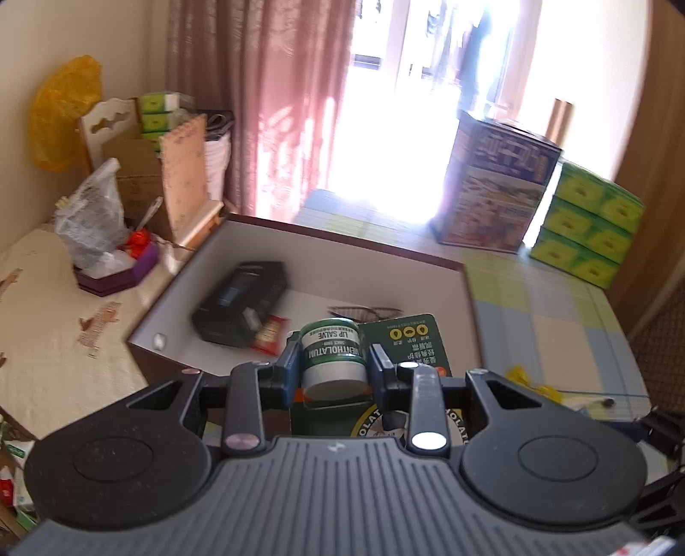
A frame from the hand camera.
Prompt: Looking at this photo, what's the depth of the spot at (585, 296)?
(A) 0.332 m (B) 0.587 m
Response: B

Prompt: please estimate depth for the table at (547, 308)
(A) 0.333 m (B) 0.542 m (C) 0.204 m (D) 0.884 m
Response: B

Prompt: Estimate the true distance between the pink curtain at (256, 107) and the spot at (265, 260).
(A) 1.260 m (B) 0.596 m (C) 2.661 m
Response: A

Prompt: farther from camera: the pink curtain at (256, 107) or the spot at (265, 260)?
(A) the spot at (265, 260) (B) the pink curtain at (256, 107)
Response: B

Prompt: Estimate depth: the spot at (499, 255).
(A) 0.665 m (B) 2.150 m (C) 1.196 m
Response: A

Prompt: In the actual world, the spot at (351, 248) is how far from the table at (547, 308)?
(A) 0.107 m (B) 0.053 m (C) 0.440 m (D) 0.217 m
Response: C

